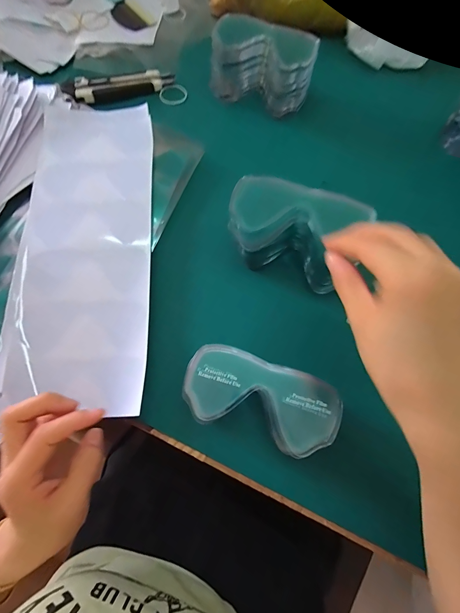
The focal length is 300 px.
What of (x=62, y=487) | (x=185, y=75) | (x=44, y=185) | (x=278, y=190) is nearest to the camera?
(x=62, y=487)

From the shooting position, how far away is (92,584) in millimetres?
213

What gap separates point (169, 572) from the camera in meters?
0.305

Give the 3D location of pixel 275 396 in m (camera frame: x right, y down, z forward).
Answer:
(0.041, 0.082, 0.268)

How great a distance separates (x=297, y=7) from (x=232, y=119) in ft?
0.656

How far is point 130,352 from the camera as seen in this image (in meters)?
0.312

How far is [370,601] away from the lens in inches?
33.35

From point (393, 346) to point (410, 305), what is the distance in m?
0.026

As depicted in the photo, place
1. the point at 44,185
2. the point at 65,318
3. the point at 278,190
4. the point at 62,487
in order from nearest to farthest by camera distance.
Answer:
the point at 62,487 → the point at 278,190 → the point at 65,318 → the point at 44,185

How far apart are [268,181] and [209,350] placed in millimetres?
177

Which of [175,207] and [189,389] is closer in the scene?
[189,389]

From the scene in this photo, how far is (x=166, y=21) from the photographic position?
0.489 metres

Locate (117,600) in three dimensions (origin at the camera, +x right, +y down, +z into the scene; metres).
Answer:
(-0.078, 0.204, 0.206)

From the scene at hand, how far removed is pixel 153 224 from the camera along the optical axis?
14.47 inches

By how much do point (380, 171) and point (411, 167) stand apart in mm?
41

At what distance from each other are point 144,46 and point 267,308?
47.4 centimetres

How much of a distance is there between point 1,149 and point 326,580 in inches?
29.43

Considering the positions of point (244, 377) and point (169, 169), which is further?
point (169, 169)

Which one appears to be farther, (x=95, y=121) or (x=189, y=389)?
(x=95, y=121)

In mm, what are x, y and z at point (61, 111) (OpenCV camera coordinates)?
(-234, -271, 412)

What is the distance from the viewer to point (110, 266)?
0.340 meters

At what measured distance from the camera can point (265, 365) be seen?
0.918 ft

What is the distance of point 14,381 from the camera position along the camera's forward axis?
29.3cm
